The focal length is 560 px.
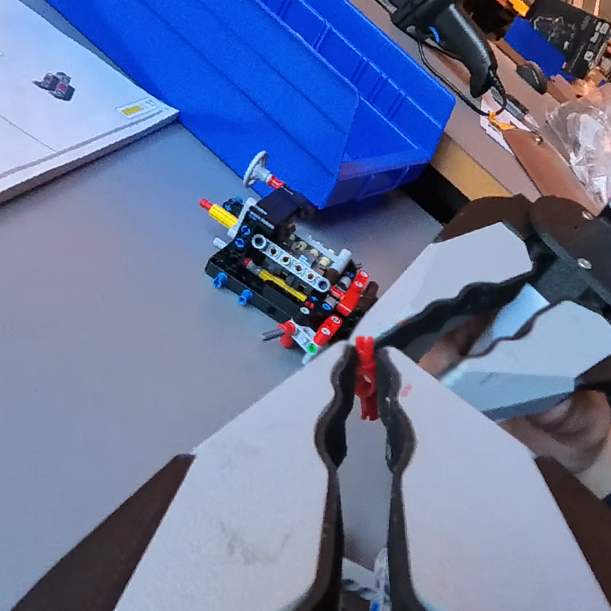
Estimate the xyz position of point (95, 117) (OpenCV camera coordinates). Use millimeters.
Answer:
(-121, -105, 375)

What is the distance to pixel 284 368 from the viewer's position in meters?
0.298

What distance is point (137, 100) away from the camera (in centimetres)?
42.1

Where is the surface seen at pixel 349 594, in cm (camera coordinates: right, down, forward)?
(1.7, 11.3, 19.8)

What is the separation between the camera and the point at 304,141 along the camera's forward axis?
0.388 meters

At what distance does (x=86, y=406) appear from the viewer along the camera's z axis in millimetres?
222

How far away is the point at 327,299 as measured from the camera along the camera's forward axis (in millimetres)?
320

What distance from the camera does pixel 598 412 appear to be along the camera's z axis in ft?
0.771

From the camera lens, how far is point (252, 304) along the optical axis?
324mm

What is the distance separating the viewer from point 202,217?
1.198ft

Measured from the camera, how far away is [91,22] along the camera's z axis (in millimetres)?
455
